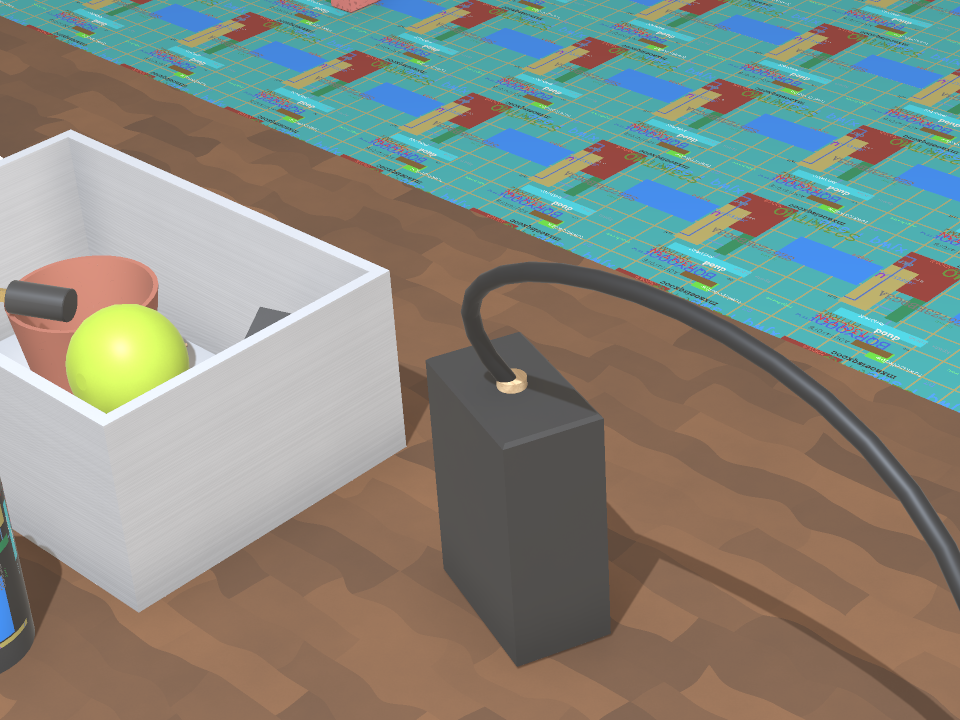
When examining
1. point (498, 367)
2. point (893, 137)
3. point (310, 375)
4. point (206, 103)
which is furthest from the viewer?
point (893, 137)

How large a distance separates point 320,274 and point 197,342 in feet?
0.540

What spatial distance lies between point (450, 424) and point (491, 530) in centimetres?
5.8

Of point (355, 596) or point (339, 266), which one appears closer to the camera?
point (355, 596)

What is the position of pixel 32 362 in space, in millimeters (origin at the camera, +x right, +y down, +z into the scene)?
(-265, 1, 1198)

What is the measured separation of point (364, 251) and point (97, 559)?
1.263 ft

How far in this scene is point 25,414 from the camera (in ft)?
3.529

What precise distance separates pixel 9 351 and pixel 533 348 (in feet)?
1.445

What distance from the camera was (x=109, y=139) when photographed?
1.582m

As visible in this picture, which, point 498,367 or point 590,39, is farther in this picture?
point 590,39

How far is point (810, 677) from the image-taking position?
100.6cm

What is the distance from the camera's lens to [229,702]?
101.6 cm

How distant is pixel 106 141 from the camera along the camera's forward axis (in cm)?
157.9

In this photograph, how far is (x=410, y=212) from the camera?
144.9cm

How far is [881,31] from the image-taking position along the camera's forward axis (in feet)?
10.547

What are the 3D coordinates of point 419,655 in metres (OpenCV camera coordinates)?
(-0.031, 0.151, 1.038)

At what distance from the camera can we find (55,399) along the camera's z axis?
104.3 centimetres
